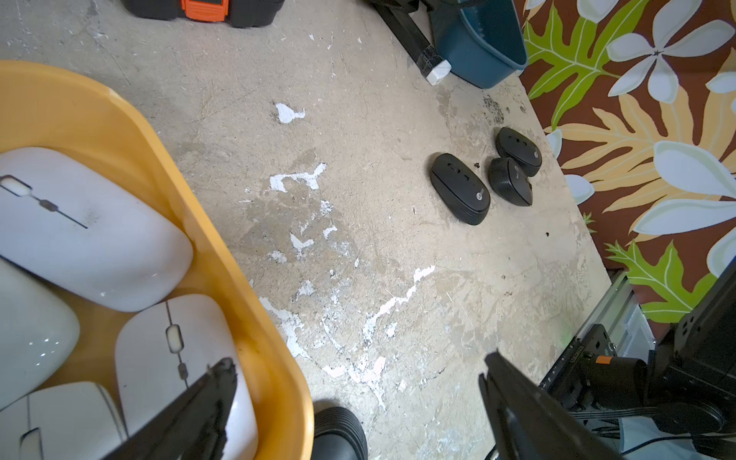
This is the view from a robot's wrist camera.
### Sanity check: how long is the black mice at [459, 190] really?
Approximately 3.6 inches

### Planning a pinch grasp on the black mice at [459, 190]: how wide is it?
Approximately 2.1 inches

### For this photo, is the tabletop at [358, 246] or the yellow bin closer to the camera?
The yellow bin

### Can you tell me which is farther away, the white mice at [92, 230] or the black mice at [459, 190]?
The black mice

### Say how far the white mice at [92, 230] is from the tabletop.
Approximately 7.3 inches

